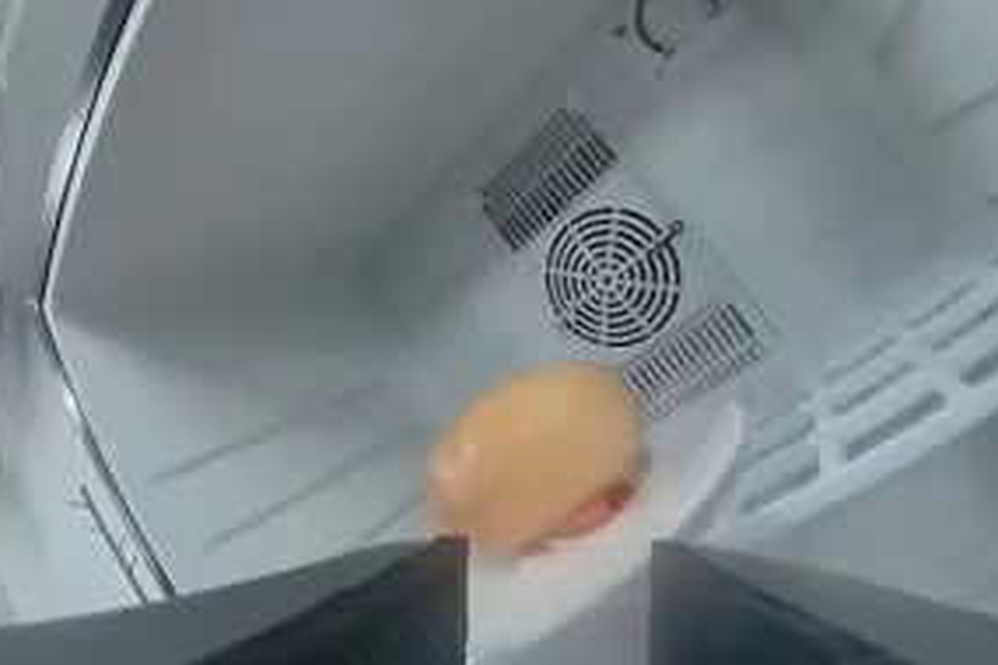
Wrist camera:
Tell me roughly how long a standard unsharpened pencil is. About 19 cm
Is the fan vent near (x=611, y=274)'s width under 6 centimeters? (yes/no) No
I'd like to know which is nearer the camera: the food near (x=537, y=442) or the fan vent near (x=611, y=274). food
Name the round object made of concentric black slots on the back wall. A fan grille
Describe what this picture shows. A gripper with dark jaws is at the opening of a pale, fridge-like compartment with vents on its back wall, and a white dish holding a rounded orange item is in front of it.
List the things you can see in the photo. A rounded orange item, a white dish, a round fan grille, slotted vents, a white rack, part of a dial and two dark gripper jaws.
